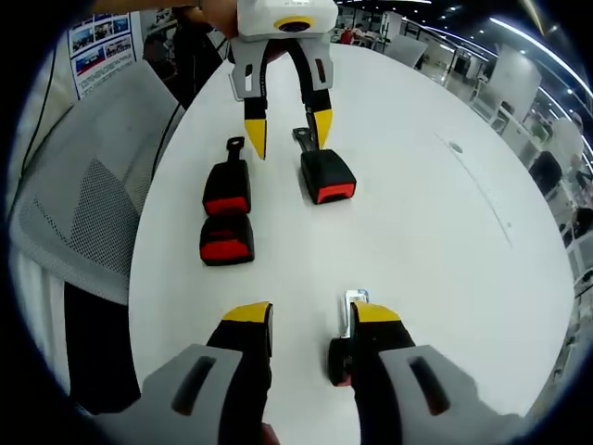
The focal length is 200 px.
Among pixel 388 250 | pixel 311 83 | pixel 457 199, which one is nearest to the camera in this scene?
pixel 311 83

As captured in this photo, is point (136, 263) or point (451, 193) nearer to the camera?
point (136, 263)

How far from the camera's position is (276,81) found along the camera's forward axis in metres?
0.47

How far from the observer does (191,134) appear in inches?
11.94

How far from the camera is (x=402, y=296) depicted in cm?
17.3

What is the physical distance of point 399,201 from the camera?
0.786ft

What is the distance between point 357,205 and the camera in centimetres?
23.2

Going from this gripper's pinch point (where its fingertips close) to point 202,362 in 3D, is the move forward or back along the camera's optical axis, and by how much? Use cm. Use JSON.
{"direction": "back", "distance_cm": 7.2}

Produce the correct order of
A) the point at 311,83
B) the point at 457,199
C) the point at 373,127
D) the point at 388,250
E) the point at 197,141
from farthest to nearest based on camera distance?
the point at 373,127
the point at 197,141
the point at 457,199
the point at 388,250
the point at 311,83

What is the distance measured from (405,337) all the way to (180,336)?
0.19 metres

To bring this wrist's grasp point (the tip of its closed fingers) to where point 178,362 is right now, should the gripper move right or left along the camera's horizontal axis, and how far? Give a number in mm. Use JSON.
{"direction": "left", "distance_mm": 51}

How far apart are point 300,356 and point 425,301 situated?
0.463 feet

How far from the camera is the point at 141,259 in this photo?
0.577 ft

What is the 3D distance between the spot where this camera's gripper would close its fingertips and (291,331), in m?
0.05

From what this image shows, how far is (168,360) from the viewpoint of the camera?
0.12 m

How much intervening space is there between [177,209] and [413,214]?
0.31 meters

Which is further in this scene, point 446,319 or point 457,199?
point 457,199

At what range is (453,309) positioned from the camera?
16.2 centimetres

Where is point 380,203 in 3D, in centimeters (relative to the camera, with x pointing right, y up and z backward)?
(10.0, 2.4, -23.6)

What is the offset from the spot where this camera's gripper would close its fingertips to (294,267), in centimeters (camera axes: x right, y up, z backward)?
(-1.1, 1.8, -6.2)

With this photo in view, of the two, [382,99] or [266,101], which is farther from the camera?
[382,99]

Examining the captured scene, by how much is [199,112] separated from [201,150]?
163mm

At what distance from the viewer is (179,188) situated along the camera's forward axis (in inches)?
9.22

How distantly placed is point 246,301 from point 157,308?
10.2cm

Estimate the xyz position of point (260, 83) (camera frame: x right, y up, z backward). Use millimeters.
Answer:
(-37, 127, -145)

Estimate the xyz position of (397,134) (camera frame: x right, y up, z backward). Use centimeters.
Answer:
(19.4, 17.7, -33.8)

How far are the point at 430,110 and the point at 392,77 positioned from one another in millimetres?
308
